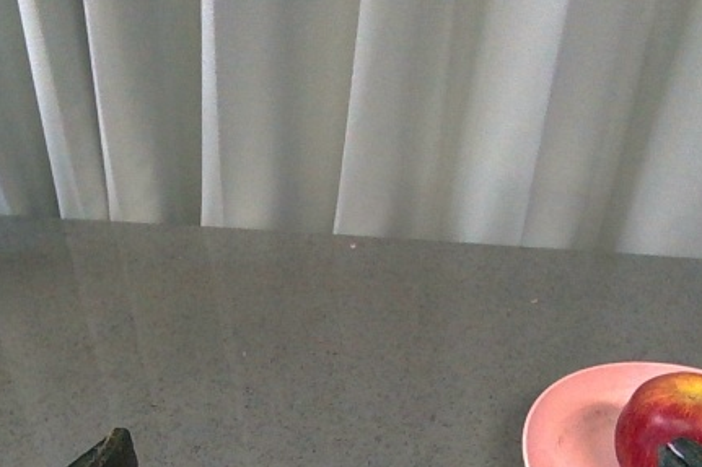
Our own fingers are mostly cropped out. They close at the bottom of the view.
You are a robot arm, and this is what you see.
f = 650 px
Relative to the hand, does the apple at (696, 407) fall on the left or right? My answer: right.
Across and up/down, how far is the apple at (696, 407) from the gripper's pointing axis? The gripper should go 20.0 cm right and 15.8 cm down.
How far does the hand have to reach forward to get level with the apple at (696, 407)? The apple at (696, 407) is 21.6 cm ahead.
